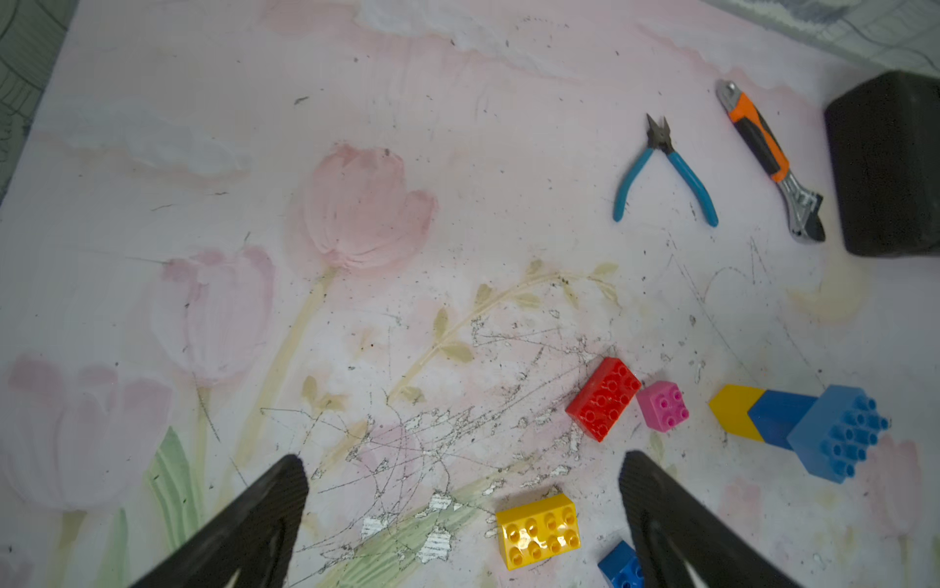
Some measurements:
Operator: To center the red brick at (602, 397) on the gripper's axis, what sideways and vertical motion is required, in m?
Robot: right 0.120 m and down 0.120 m
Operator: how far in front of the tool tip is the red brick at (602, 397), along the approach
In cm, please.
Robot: ~15.0 cm
